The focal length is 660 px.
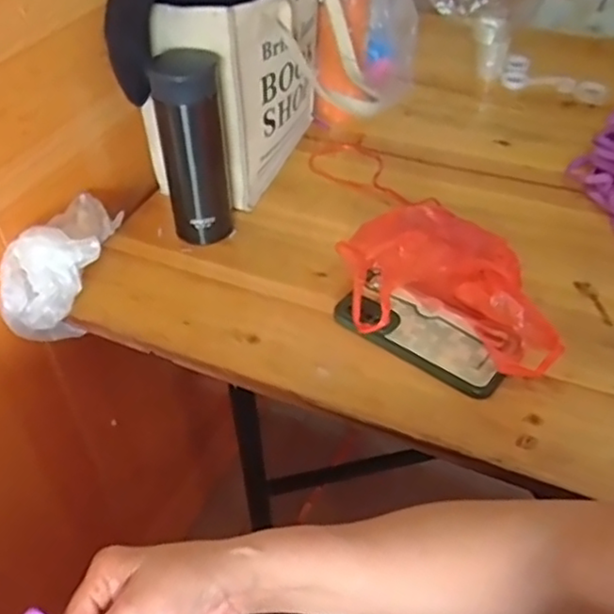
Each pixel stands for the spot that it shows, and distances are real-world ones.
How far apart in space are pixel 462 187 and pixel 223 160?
28.9 centimetres

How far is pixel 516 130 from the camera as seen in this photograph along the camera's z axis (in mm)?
893

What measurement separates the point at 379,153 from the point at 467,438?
1.451ft

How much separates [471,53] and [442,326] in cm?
55.5

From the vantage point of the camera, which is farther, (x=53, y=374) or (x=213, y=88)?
(x=53, y=374)

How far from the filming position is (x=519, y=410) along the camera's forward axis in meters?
0.56

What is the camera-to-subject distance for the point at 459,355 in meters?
0.58

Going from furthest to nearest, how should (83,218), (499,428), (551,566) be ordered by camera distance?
(83,218), (499,428), (551,566)

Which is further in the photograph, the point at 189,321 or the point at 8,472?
the point at 8,472

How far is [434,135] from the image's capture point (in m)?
0.88

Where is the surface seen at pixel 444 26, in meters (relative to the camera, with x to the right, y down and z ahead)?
(0.203, -0.413, 0.982)

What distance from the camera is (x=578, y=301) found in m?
0.65

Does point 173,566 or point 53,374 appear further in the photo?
point 53,374

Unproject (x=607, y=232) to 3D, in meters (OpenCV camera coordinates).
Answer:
(0.325, -0.081, 0.723)

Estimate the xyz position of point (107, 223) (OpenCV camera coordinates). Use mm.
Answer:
(-216, -90, 717)

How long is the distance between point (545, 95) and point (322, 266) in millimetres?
484

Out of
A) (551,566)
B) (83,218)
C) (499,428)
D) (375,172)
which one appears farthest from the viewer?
(375,172)

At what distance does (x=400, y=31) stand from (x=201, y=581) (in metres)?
0.74

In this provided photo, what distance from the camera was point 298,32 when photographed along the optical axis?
2.404ft

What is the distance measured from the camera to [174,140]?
649 millimetres

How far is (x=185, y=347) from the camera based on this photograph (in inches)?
24.26

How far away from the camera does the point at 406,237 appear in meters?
0.64

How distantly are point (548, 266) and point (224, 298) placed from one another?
0.33m
